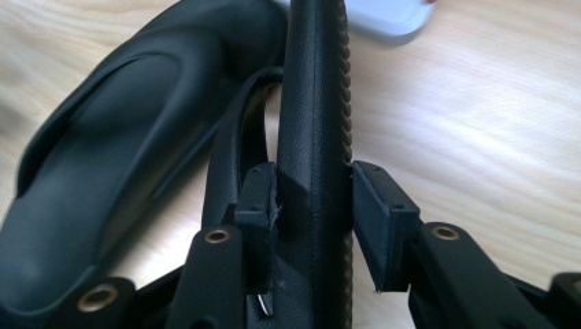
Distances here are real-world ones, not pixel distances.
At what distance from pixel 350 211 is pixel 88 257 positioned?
19.9 cm

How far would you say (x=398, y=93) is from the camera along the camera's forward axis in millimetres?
208

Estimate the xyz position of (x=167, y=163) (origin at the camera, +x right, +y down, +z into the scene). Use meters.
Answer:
(-0.084, 0.000, 0.205)

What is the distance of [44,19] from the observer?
27.9cm

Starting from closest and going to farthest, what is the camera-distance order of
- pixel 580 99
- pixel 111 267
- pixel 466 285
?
pixel 466 285, pixel 580 99, pixel 111 267

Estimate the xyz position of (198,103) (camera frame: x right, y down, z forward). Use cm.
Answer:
(-6.2, -4.1, 19.9)

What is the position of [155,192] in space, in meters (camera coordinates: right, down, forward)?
(-0.096, 0.020, 0.212)

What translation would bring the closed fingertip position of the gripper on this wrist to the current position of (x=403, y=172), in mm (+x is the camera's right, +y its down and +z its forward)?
(67, -1, 86)

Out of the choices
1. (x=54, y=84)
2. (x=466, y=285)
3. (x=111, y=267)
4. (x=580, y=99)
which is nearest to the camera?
(x=466, y=285)

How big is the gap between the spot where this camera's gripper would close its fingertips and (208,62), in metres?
0.131

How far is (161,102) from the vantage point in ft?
0.653

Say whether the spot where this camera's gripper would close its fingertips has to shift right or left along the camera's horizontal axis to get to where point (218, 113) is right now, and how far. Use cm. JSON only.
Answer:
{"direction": "left", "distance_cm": 5.9}

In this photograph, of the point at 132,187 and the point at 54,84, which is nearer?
the point at 132,187

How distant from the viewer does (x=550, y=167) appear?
0.603 feet

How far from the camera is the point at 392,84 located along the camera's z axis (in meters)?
0.210

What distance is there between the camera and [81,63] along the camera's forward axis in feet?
0.859

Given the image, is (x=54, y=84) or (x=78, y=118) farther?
(x=54, y=84)

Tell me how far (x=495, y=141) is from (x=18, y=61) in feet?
1.321

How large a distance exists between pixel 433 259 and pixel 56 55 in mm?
340

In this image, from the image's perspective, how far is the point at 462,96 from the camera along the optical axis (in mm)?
201

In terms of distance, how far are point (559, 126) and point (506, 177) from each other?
0.047m

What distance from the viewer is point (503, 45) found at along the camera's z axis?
0.202 metres

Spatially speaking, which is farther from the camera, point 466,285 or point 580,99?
point 580,99

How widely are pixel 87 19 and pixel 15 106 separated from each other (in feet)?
0.330

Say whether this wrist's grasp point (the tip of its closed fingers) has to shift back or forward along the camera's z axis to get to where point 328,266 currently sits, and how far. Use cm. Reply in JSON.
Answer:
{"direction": "back", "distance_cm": 3.0}

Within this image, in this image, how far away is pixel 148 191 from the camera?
20.8 cm

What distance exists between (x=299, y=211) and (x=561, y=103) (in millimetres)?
207
